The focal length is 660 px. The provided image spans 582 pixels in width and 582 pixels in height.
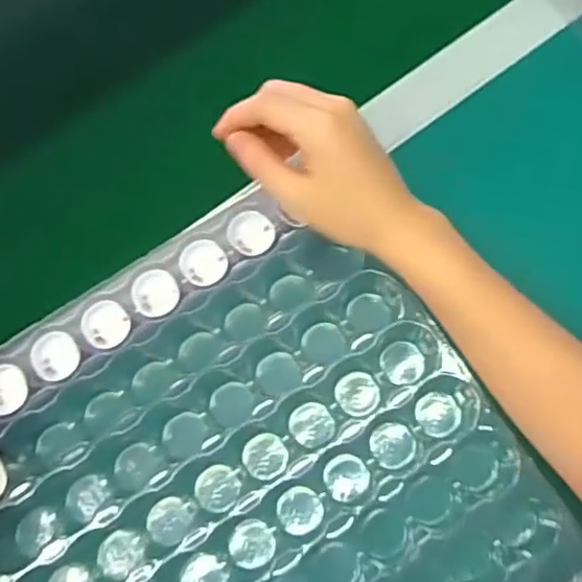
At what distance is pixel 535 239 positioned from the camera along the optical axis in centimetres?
54.7

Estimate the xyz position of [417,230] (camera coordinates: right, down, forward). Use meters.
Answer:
(0.073, -0.034, 0.370)

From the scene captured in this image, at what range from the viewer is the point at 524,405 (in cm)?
37.9

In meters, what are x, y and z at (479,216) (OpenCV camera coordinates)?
(0.167, -0.064, 0.568)

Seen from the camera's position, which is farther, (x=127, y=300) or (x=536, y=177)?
(x=536, y=177)

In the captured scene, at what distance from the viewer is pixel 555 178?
1.737ft

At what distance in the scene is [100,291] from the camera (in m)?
0.43

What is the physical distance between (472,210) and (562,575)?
12.09 inches

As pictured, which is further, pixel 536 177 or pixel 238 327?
pixel 536 177

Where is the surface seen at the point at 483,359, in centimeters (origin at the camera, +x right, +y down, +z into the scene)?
(11.6, 4.2, 38.2)

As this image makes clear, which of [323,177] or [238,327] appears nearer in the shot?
[323,177]

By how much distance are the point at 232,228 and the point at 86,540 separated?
0.21m

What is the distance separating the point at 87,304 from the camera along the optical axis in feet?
1.41

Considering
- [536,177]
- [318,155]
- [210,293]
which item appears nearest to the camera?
[318,155]

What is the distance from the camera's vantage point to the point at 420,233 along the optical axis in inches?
14.55

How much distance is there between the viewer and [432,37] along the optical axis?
0.52 metres

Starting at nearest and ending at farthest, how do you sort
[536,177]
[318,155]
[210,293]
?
[318,155] → [210,293] → [536,177]

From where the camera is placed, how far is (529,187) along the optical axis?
54.3 centimetres

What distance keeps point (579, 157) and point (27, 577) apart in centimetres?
49.0

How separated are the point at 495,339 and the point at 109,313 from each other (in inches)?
9.50

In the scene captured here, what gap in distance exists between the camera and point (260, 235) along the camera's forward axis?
1.442 ft
